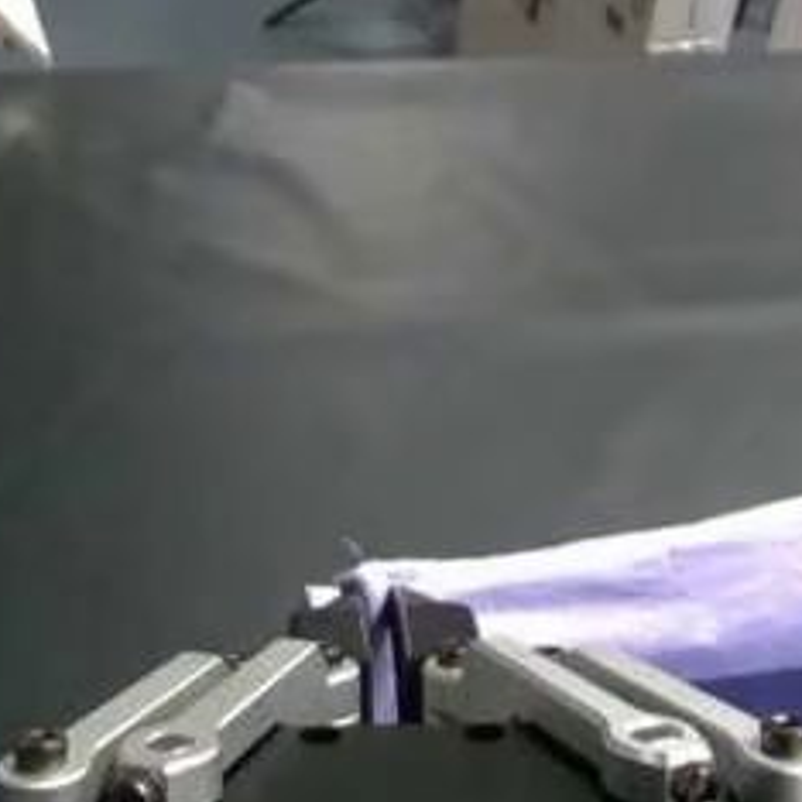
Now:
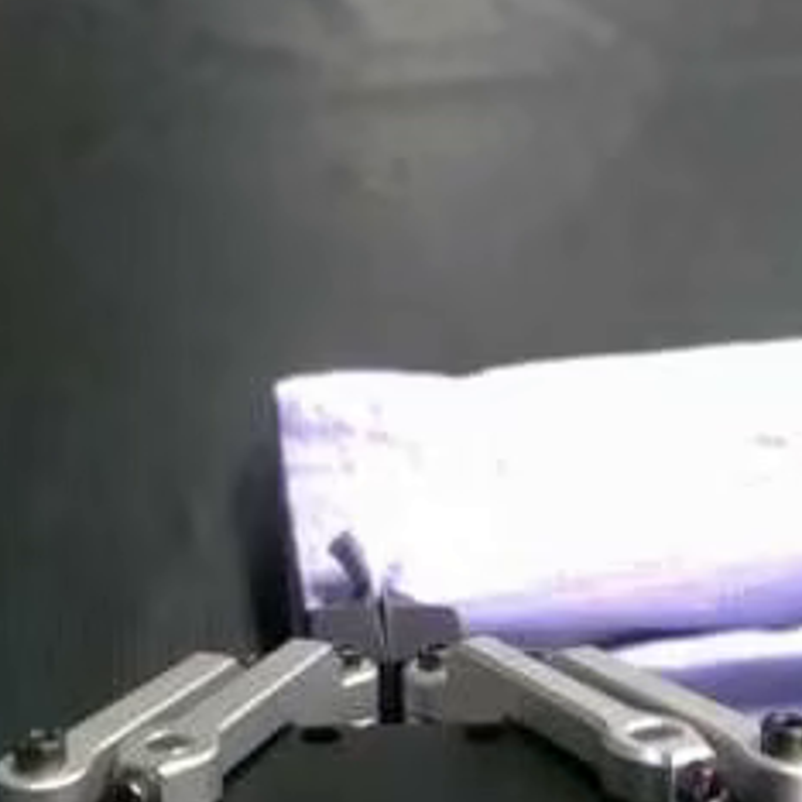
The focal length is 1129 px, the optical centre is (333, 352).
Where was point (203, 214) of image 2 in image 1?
[195, 463]
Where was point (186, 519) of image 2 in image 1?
out of view
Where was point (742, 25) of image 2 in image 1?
[731, 262]
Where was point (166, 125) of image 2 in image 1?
[154, 351]
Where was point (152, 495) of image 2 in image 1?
out of view
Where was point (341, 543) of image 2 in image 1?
out of view
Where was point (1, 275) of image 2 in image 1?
out of view
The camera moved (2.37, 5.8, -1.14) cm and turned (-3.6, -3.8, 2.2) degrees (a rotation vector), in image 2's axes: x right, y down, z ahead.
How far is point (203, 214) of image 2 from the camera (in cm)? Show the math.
In image 1: (195, 463)
Lens distortion: small
With the camera's turn undone = (195, 463) rotated by (3.6, 3.8, -2.2) degrees = (274, 395)
Parallax in y = 395 - 214 = 181 px
Pixels from centre = 395 - 352 = 43 px
Depth = (focal length * move down - pixels from centre * move ahead) / parallax = (1129 * 5.8 - 43 * (-1.14)) / 181 = (6548.2 - (-49.02)) / 181 = 6597.22 / 181 = 36.4 cm
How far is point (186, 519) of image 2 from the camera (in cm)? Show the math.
In image 1: out of view, so can't triangulate
Estimated depth ~ 27.8 cm
